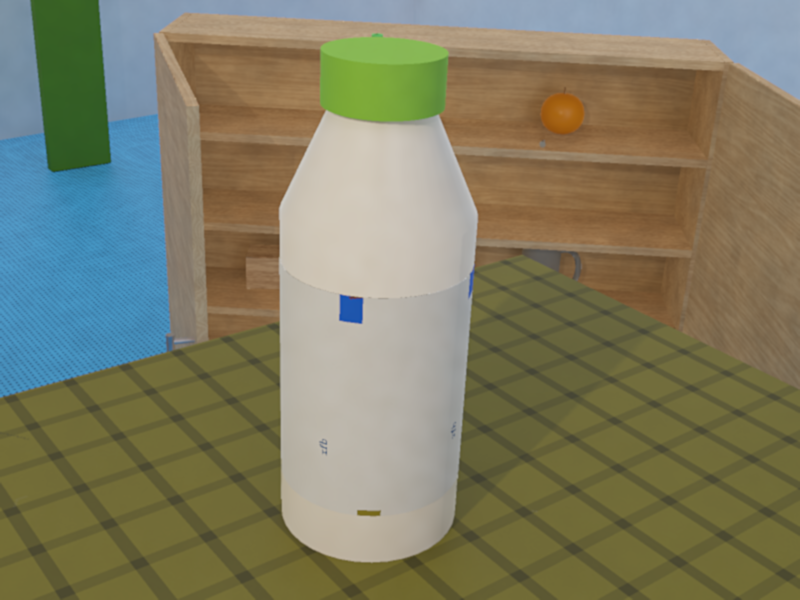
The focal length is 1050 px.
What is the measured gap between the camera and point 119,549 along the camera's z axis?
280 mm

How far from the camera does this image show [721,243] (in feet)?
5.033

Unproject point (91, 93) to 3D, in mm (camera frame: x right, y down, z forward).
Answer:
(-938, -628, 3195)

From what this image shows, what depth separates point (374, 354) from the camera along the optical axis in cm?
25.3

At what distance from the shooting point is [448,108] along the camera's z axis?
1721 millimetres

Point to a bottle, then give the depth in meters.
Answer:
(375, 308), 0.247 meters

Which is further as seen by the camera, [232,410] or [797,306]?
[797,306]

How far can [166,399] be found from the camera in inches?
13.79

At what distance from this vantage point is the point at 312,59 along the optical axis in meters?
1.699

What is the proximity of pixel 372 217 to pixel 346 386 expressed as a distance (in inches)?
1.73

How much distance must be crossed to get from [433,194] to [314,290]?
36 millimetres

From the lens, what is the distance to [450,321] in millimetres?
258

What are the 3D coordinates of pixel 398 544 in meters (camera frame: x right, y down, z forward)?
(0.000, 0.065, 0.279)

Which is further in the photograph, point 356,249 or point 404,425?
point 404,425

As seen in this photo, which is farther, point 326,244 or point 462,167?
point 462,167

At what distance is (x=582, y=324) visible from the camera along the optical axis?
16.35 inches

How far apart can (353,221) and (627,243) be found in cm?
145.7

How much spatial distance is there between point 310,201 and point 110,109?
3678 mm
